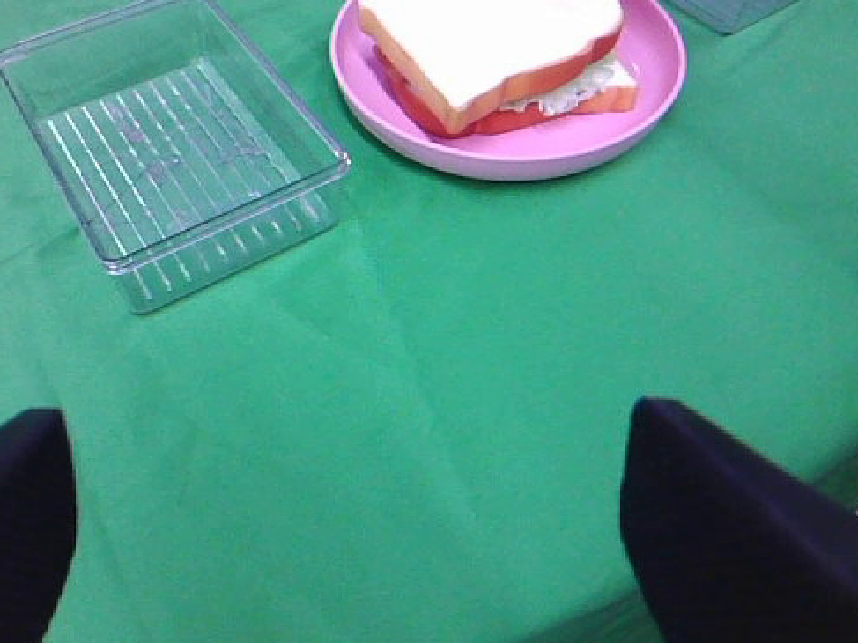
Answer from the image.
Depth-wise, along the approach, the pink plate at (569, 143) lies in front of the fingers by 39 centimeters.
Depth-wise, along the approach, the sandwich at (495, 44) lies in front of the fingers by 40 centimeters.
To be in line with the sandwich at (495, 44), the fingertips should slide 9 centimeters right.
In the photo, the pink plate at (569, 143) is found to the right of the gripper.
